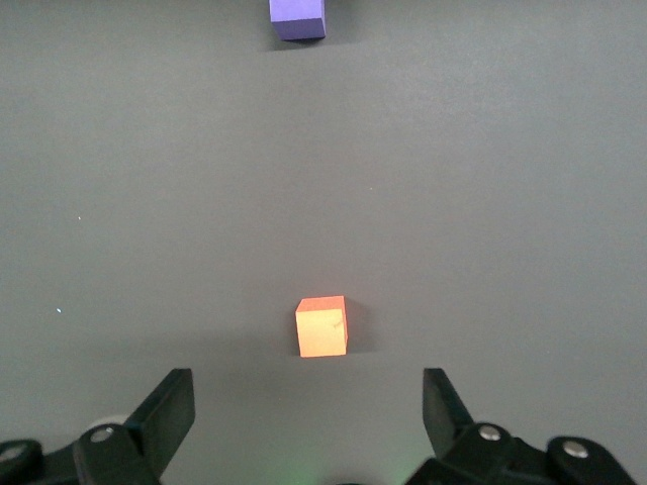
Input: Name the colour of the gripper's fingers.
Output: The gripper's fingers are black.
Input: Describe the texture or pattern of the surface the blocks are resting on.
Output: Plain and mostly smooth, with a few tiny specks
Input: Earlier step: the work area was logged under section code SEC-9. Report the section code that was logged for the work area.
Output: The logged section code was SEC-9.
Input: Estimate the real-world distance between the surface at (93,330) and the surface at (220,432). I need it in cm. Answer in JSON.
Output: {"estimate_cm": 25.4}
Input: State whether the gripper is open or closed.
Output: The gripper is open.
